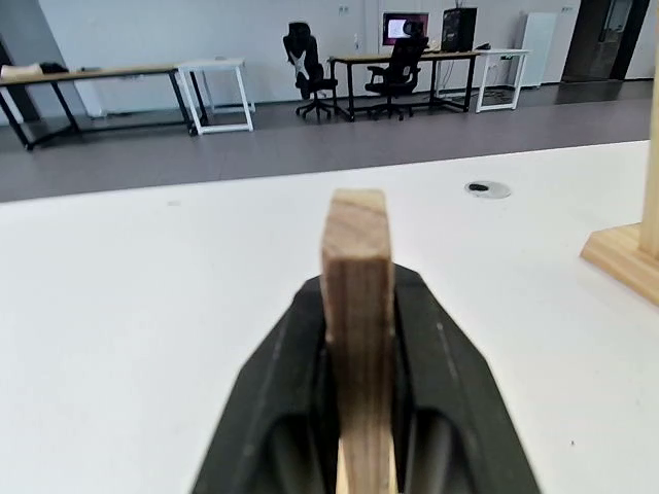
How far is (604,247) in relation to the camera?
0.289 meters

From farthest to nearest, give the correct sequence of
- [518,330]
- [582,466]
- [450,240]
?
[450,240] > [518,330] > [582,466]

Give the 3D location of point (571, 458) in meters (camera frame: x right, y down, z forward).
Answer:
(0.116, 0.102, 0.161)

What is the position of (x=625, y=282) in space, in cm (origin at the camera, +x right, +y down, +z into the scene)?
(24.1, 1.8, 27.1)

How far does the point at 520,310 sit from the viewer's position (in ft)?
0.821

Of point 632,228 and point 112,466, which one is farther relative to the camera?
point 632,228

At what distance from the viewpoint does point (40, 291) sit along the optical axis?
291 mm

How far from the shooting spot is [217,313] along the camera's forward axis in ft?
0.851

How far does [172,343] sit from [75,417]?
0.067 m

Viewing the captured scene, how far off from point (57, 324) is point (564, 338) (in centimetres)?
39.8

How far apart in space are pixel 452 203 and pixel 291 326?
38.6 centimetres

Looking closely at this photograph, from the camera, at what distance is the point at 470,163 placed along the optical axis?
529 millimetres

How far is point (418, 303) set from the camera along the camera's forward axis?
7.1 centimetres

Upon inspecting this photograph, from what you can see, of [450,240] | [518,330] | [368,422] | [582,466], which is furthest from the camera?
[450,240]

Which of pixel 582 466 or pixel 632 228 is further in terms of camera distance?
pixel 632 228

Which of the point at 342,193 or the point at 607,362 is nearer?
the point at 342,193

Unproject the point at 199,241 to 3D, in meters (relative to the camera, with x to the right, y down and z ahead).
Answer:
(-0.170, -0.024, 0.355)

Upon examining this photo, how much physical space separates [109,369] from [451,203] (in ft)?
1.282

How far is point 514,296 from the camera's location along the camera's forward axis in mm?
264

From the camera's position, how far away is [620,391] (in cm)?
19.1

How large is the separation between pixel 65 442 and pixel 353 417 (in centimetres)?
20.7

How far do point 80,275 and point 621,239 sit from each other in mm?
522

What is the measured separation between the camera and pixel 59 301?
0.279 meters
